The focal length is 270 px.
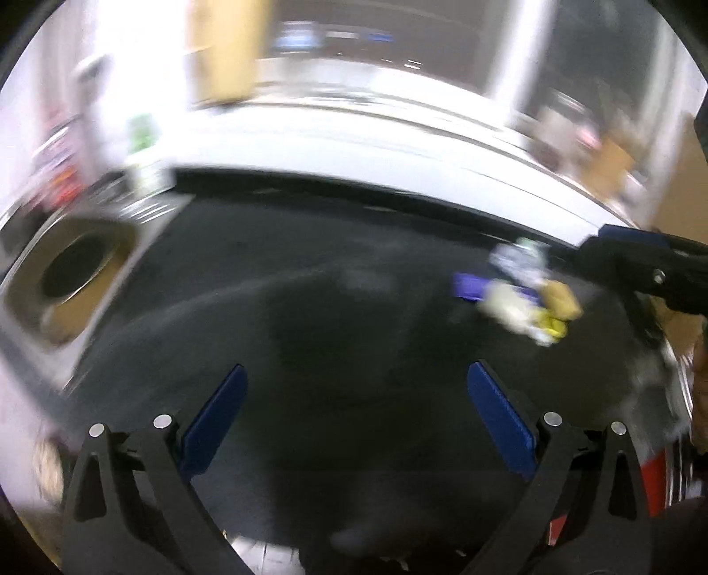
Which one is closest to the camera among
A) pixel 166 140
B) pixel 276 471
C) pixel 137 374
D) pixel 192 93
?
pixel 276 471

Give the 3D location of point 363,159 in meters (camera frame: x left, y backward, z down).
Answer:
(-0.016, -0.432, -0.219)

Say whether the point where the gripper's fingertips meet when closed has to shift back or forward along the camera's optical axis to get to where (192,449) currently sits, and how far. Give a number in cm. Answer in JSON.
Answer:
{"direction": "back", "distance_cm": 7.1}

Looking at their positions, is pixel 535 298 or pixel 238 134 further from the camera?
pixel 238 134

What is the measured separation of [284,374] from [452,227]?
0.403 m

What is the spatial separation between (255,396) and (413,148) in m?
0.427

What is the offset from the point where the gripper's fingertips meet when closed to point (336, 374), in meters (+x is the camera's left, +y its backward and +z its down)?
(0.019, -0.143, 0.057)

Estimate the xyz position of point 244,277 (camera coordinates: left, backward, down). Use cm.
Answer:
(14.5, -33.6, -1.2)

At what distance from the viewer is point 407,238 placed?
44.3 centimetres

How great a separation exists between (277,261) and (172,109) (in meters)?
0.386

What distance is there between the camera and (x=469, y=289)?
38.1 cm

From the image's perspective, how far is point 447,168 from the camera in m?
0.424

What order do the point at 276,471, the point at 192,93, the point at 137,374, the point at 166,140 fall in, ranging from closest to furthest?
the point at 276,471
the point at 137,374
the point at 192,93
the point at 166,140

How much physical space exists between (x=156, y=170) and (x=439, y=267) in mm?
567

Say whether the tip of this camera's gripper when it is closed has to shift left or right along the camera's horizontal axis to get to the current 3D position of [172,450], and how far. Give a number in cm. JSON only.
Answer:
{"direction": "left", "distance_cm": 5.2}

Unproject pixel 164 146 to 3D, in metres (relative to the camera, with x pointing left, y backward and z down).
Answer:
(0.394, -0.402, -0.291)

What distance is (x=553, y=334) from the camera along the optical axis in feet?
1.086

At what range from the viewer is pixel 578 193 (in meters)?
0.396

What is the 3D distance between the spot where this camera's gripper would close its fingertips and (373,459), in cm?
15.8

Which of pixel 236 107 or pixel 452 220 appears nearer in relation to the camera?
pixel 236 107

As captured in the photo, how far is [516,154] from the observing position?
1.280 ft

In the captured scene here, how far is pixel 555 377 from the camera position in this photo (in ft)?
0.992

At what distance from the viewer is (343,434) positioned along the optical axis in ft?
0.762

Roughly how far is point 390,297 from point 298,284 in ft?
0.398

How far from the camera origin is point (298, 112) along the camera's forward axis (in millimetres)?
370

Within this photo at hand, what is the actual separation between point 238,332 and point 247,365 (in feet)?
0.137

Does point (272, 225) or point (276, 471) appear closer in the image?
point (276, 471)
